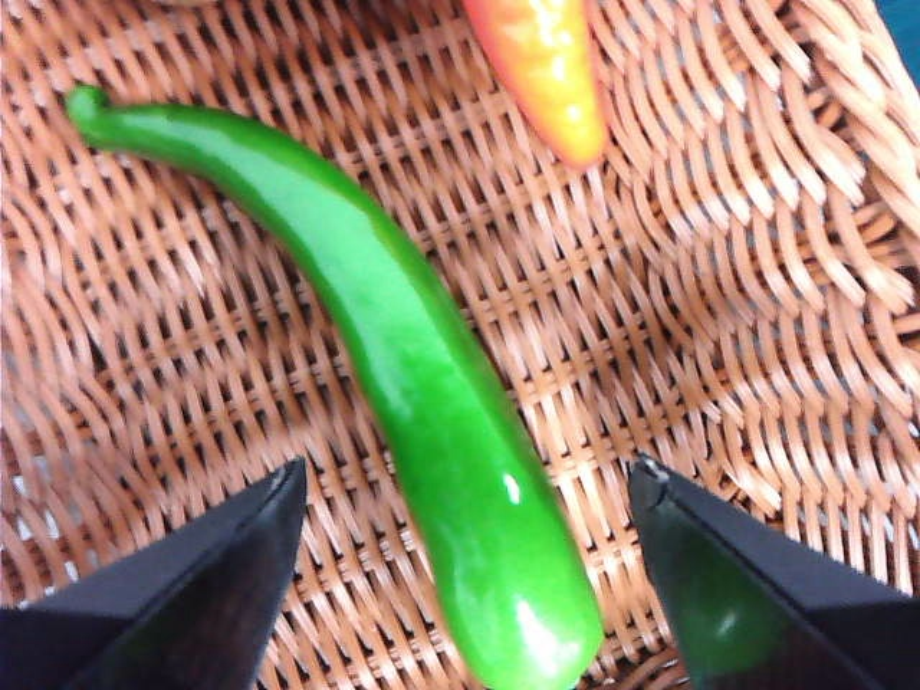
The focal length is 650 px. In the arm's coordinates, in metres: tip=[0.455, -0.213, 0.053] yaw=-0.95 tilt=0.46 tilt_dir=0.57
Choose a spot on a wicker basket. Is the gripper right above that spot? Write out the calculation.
Wicker basket: pixel (695, 301)
Spot straight below the gripper: (470, 478)
Error right in the picture ≈ 0.052 m
Error up in the picture ≈ 0.039 m
Picture right, in the arm's axes = (cos(yaw), sin(yaw)) = (cos(-0.95), sin(-0.95)) = (0.582, -0.813)
Picture up, in the arm's axes = (-sin(yaw), cos(yaw)) = (0.813, 0.582)
Move = error right × picture right + error up × picture up = 0.052 × (0.582, -0.813) + 0.039 × (0.813, 0.582) = (0.062, -0.020) m
Goal = tip + move = (0.455, -0.213) + (0.062, -0.020) = (0.517, -0.233) m
Length of the move = √(0.062² + (-0.020)²) = 0.065 m
Lined up (within 0.02 m)? 0.065 ≥ 0.02, so no
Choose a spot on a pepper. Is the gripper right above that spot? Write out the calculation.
Pepper: pixel (519, 604)
Spot straight below the gripper: (470, 478)
Error right in the picture ≈ 0.009 m
Error up in the picture ≈ -0.022 m
Picture right, in the arm's axes = (cos(yaw), sin(yaw)) = (cos(-0.95), sin(-0.95)) = (0.582, -0.813)
Picture up, in the arm's axes = (-sin(yaw), cos(yaw)) = (0.813, 0.582)
Move = error right × picture right + error up × picture up = 0.009 × (0.582, -0.813) + (-0.022) × (0.813, 0.582) = (-0.013, -0.020) m
Goal = tip + move = (0.455, -0.213) + (-0.013, -0.020) = (0.442, -0.233) m
Length of the move = √((-0.013)² + (-0.020)²) = 0.024 m
Lined up (within 0.02 m)? 0.024 ≥ 0.02, so no
